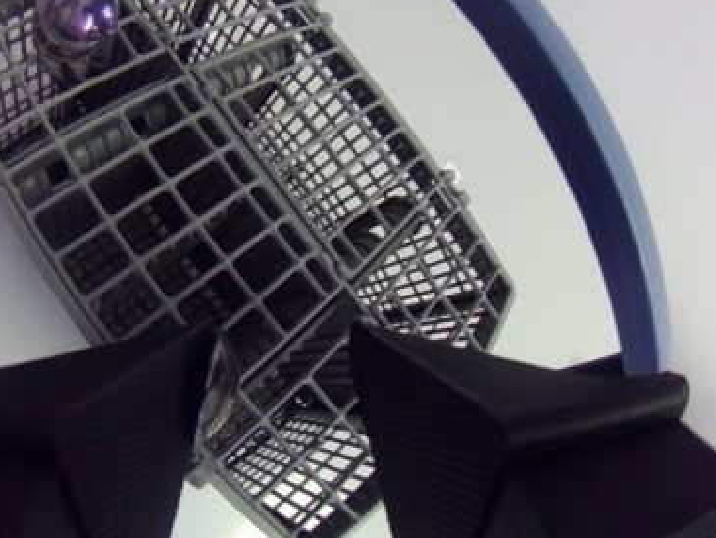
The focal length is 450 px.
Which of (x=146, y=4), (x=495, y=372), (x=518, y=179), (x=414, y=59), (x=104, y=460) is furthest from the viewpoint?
(x=518, y=179)

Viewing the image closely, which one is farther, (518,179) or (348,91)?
(518,179)

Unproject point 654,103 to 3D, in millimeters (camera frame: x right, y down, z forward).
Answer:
(397, -195, 460)

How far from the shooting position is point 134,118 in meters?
0.12

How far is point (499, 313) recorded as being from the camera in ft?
0.62

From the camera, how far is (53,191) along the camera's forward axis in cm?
10.3

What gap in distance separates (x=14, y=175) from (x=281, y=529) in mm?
130

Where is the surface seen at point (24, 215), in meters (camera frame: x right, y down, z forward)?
(-0.087, -0.012, 0.093)

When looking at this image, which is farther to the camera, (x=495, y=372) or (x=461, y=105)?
(x=461, y=105)

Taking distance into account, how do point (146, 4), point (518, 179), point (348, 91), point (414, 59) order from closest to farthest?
1. point (146, 4)
2. point (348, 91)
3. point (414, 59)
4. point (518, 179)

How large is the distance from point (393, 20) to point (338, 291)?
359mm

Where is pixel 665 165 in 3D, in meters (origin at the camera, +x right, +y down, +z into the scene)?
(0.437, -0.123, 0.503)

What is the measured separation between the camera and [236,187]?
13.4 cm

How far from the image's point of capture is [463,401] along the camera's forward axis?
70mm

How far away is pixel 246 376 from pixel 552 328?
1.257 ft

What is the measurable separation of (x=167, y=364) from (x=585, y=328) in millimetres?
495

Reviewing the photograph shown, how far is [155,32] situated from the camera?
0.412 ft

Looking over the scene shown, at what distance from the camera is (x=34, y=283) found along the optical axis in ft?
0.60

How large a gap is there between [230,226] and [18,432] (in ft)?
0.34

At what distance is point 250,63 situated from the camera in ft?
0.49

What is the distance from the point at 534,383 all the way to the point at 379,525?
0.25 meters

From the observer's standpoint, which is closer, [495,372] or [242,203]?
[495,372]

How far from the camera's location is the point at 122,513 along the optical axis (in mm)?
66
